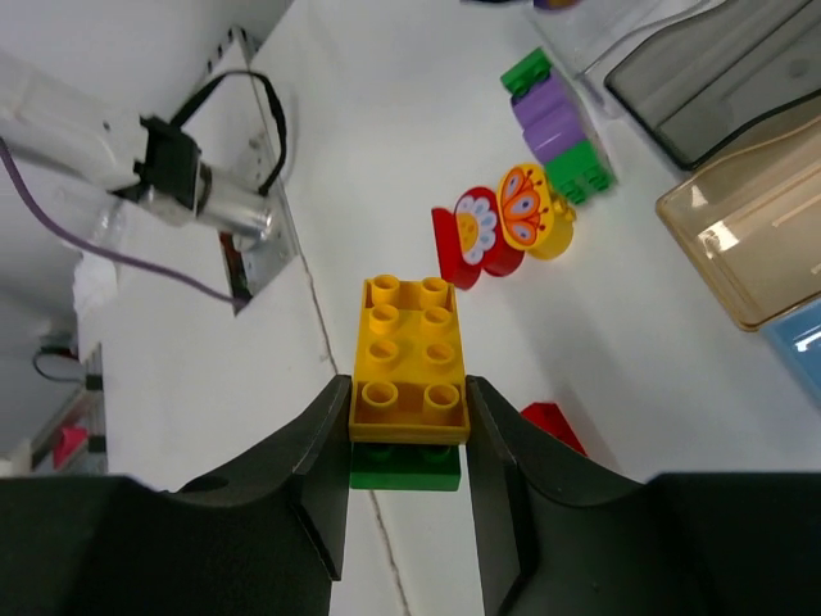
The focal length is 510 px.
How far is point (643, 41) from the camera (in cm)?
27.7
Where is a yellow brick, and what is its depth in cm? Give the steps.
Pixel: (408, 372)
Edge pixels: (356, 358), (462, 362)
Size in the image = sqrt((462 - 356)^2 + (362 - 358)^2) = 106 px
Real size ≈ 3.1 cm
Depth = focal length * real size / size in the image = 510 * 3.1 / 106 = 14.9 cm
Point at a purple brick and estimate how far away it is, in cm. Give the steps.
Pixel: (557, 131)
Edge pixels: (531, 148), (579, 118)
Size in the image = sqrt((579 - 531)^2 + (148 - 118)^2) = 57 px
Real size ≈ 3.2 cm
Depth = focal length * real size / size in the image = 510 * 3.2 / 57 = 28.6 cm
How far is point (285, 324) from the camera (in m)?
0.539
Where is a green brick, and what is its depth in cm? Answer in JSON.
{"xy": [531, 71], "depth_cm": 32.4}
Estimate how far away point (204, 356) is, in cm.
63.8
